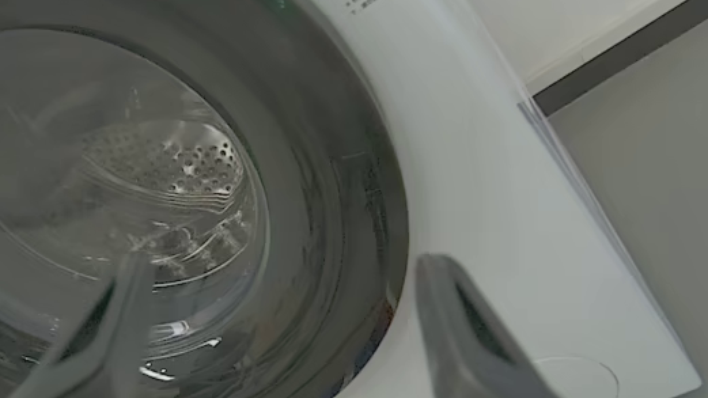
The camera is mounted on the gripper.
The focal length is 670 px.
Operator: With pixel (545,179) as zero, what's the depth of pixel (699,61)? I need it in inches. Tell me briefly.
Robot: Around 19.4 inches, I think.
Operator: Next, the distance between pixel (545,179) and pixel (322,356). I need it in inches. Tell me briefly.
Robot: The distance is about 8.3 inches.
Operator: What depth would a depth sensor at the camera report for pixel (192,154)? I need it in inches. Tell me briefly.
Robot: It's roughly 20.4 inches from the lens.
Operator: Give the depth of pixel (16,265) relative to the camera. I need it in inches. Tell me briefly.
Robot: Roughly 22.4 inches from the viewpoint.
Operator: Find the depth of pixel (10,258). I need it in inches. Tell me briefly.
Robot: About 22.2 inches from the camera.
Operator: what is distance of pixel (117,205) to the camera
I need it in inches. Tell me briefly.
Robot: Around 21.5 inches.
